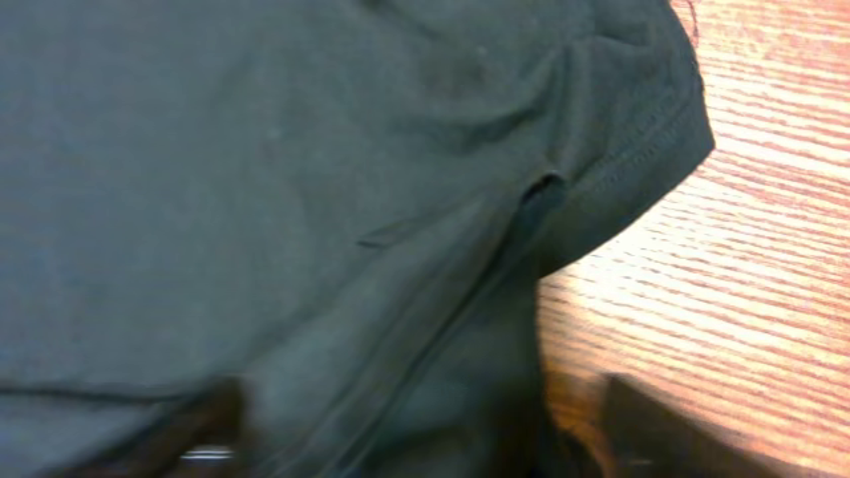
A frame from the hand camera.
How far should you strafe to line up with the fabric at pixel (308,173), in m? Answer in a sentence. The side offset from the fingertips to the fabric at pixel (308,173) works out to 0.053 metres to the left.
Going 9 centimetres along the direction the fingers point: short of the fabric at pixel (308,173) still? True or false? true
